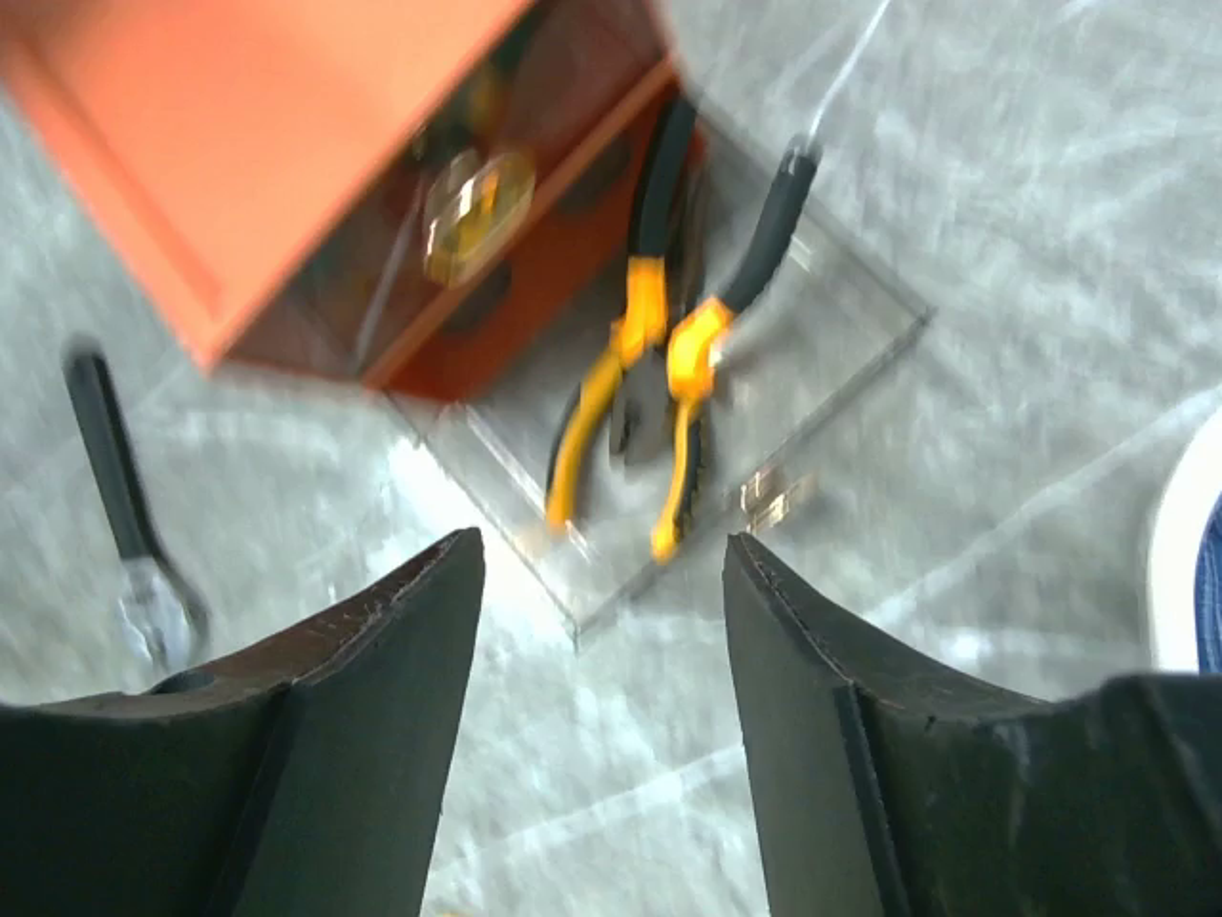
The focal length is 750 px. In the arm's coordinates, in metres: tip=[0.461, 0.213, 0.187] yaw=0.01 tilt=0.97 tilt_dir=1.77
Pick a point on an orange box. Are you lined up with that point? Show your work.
Orange box: pixel (256, 148)
Where the gripper would land if it went straight down: (726, 526)
Offset right in the picture ≈ -0.109 m
Offset up in the picture ≈ 0.108 m
Picture right, in the arm's axes = (cos(yaw), sin(yaw)) = (cos(0.01), sin(0.01)) = (1.000, 0.010)
Picture up, in the arm's axes = (-sin(yaw), cos(yaw)) = (-0.010, 1.000)
Move = offset right · picture right + offset up · picture up = -0.109 · (1.000, 0.010) + 0.108 · (-0.010, 1.000) = (-0.110, 0.107) m
Target = tip + move = (0.461, 0.213) + (-0.110, 0.107) = (0.351, 0.320) m
Distance to move = √((-0.110)² + 0.107²) = 0.153 m
Lined up (within 0.02 m)? 0.153 ≥ 0.02, so no
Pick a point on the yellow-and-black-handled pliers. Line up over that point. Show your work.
Yellow-and-black-handled pliers: pixel (625, 377)
Where the gripper would land if it went straight down: (726, 526)
Offset right in the picture ≈ -0.035 m
Offset up in the picture ≈ 0.060 m
Picture right, in the arm's axes = (cos(yaw), sin(yaw)) = (cos(0.01), sin(0.01)) = (1.000, 0.010)
Picture up, in the arm's axes = (-sin(yaw), cos(yaw)) = (-0.010, 1.000)
Move = offset right · picture right + offset up · picture up = -0.035 · (1.000, 0.010) + 0.060 · (-0.010, 1.000) = (-0.036, 0.060) m
Target = tip + move = (0.461, 0.213) + (-0.036, 0.060) = (0.425, 0.273) m
Distance to move = √((-0.036)² + 0.060²) = 0.070 m
Lined up to begin with (within 0.02 m)? 0.070 ≥ 0.02, so no
